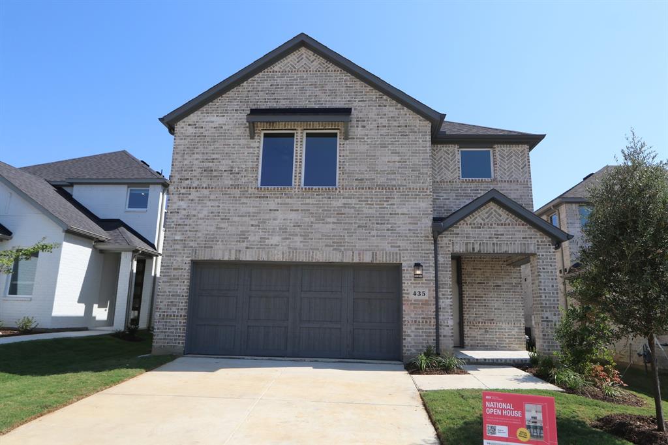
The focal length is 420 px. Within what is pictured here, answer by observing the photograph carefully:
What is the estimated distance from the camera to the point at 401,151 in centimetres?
1168

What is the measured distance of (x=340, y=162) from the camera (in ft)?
38.4

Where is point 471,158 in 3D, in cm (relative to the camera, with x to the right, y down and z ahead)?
(417, -193, 1288)

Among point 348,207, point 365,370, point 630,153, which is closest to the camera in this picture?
point 630,153

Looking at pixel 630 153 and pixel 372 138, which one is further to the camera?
pixel 372 138

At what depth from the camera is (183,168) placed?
39.2 ft

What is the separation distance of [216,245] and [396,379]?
581 cm

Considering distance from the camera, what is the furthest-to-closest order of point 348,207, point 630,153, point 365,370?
point 348,207, point 365,370, point 630,153

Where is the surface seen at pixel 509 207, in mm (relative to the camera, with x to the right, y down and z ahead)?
(4481, -375, 10844)

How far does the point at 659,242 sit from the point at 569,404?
3013 millimetres

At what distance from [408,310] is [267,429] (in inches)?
227

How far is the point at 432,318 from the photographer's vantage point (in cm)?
1066

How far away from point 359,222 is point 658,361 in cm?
1268

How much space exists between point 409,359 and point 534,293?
361cm

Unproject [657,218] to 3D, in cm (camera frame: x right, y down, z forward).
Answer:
(453, -6, 593)

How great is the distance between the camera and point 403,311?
1077cm

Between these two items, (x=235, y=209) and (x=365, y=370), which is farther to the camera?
(x=235, y=209)

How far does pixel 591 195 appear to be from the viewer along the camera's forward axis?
22.3ft

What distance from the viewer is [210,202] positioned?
11.7 meters

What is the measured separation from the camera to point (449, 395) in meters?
7.37

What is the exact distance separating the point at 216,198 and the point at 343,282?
4169 mm

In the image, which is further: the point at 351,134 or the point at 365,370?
the point at 351,134

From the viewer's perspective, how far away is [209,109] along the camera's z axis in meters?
12.3
